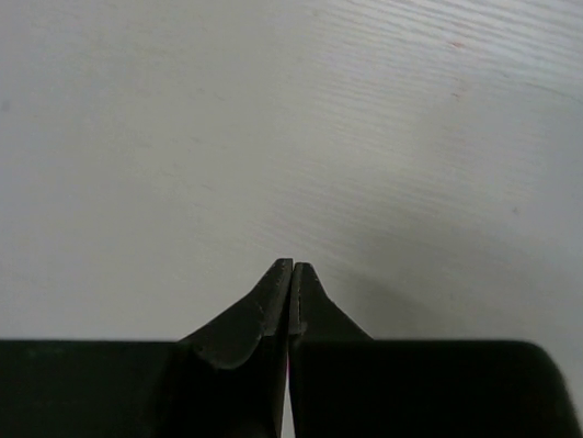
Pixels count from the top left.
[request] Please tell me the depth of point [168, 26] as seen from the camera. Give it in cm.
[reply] 23.2 centimetres
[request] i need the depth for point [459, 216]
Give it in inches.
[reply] 7.7 inches
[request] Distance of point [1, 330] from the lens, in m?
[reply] 0.317 metres
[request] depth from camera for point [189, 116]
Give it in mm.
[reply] 236 millimetres
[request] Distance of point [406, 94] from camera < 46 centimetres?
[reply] yes
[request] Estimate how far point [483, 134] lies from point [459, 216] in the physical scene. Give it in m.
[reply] 0.038 metres
